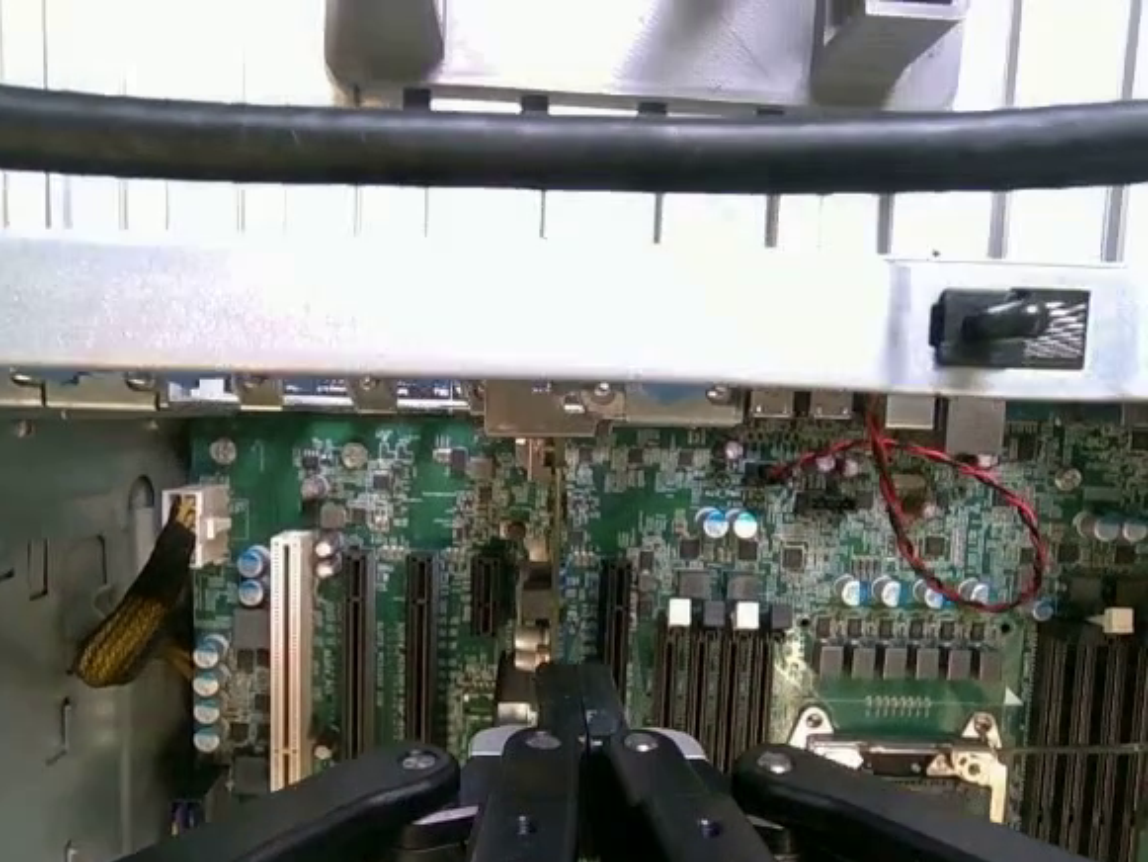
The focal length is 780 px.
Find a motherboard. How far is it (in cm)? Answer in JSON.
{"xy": [439, 558], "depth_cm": 24.8}
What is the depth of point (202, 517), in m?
0.227
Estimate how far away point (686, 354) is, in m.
0.094
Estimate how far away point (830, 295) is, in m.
0.093
